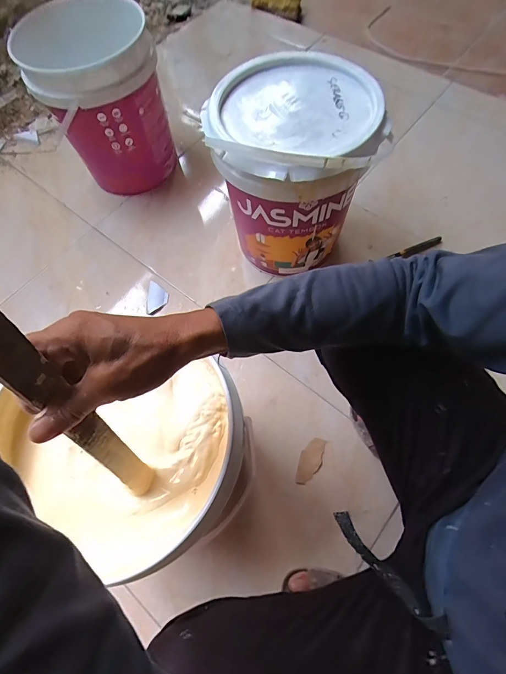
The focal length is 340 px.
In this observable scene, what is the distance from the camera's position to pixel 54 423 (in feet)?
0.78

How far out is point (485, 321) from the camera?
26.1cm

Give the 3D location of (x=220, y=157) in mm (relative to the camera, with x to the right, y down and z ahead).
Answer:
(-52, -288, 538)

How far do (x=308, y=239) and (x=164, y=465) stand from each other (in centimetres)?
50.1

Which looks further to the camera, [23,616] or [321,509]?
[321,509]

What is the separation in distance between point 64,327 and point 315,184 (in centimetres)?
44.5

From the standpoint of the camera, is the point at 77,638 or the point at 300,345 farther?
the point at 300,345

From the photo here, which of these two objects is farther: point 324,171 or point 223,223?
point 223,223

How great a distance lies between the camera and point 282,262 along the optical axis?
76.3 centimetres

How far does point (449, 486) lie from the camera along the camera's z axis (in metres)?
0.41

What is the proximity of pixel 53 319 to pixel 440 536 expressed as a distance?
86.6 cm

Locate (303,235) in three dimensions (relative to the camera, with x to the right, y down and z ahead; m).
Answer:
(0.099, -0.202, 0.664)

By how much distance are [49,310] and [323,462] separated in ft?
2.40

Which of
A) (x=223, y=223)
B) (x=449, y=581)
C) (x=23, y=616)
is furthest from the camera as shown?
(x=223, y=223)

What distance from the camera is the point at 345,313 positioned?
0.30 meters

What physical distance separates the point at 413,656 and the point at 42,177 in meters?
1.31

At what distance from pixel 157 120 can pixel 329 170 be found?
1.785ft

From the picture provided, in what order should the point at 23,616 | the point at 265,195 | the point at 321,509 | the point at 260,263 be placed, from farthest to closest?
the point at 260,263, the point at 321,509, the point at 265,195, the point at 23,616

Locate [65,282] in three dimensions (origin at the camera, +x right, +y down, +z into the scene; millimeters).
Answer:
(-487, -140, 870)

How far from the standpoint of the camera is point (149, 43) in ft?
2.37

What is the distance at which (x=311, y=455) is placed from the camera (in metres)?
0.66

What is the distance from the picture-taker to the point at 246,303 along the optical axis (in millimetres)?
276

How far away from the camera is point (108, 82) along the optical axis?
0.69 m
